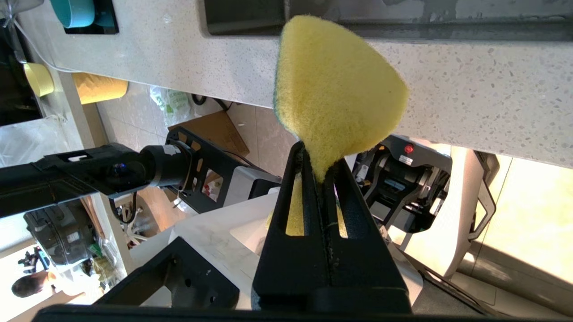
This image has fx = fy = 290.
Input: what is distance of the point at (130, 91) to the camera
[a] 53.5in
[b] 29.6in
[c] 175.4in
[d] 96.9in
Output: [d] 96.9in
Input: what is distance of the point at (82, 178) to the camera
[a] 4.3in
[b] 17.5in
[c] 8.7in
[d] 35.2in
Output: [b] 17.5in
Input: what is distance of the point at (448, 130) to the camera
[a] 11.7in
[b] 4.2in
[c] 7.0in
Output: [a] 11.7in
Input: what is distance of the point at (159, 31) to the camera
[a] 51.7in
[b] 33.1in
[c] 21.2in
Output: [c] 21.2in
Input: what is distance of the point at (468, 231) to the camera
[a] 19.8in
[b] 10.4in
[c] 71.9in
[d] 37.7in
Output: [d] 37.7in
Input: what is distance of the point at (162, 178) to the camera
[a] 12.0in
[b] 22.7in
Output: [b] 22.7in
